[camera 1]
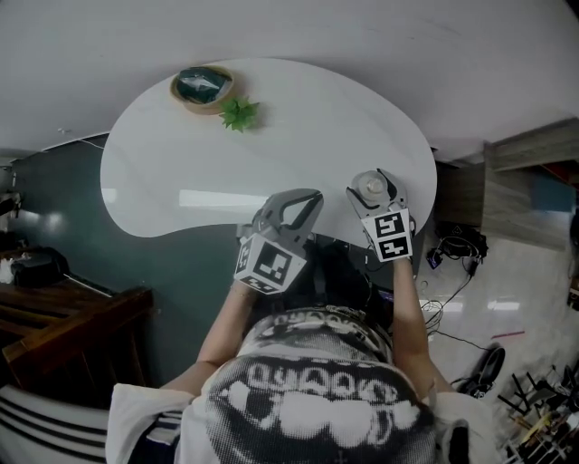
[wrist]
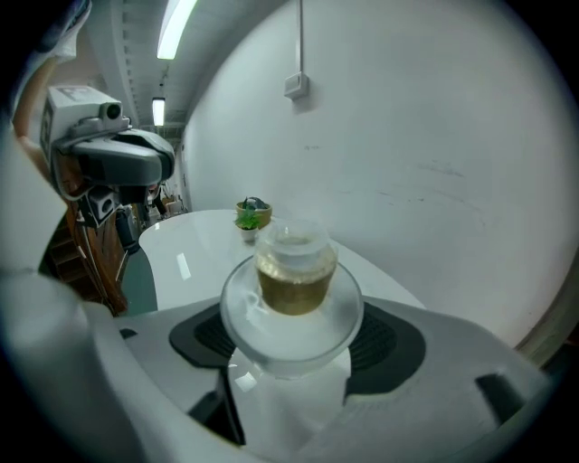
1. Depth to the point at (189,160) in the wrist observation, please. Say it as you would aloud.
two hundred eight centimetres
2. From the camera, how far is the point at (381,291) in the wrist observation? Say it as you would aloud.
twenty-five centimetres
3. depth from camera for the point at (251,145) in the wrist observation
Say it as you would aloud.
sixty-nine centimetres
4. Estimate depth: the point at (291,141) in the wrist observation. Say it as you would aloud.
fifty-one centimetres
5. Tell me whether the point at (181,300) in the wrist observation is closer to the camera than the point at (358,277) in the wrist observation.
yes
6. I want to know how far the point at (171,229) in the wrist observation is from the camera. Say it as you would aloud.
fifty-two centimetres
